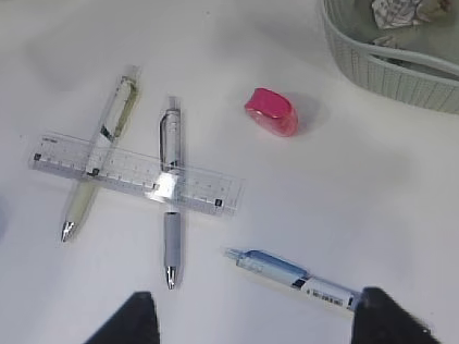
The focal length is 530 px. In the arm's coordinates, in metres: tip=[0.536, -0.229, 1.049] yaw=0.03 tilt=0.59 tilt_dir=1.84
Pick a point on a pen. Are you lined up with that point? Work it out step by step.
Pen: at (300, 282)
Spot straight below the gripper: (302, 282)
Gap right in the image ≈ -0.001 m
Gap up in the image ≈ 0.000 m
Image right, in the arm's axes = (cos(yaw), sin(yaw)) = (cos(0.03), sin(0.03)) = (1.000, 0.030)
Image up, in the arm's axes = (-sin(yaw), cos(yaw)) = (-0.030, 1.000)
Move = gap right × image right + gap up × image up = -0.001 × (1.000, 0.030) + 0.000 × (-0.030, 1.000) = (-0.001, 0.000) m
Target = tip + move = (0.536, -0.229) + (-0.001, 0.000) = (0.535, -0.229) m
Length of the move = √((-0.001)² + 0.000²) = 0.001 m
Lined up (within 0.02 m)? 0.001 < 0.02, so yes
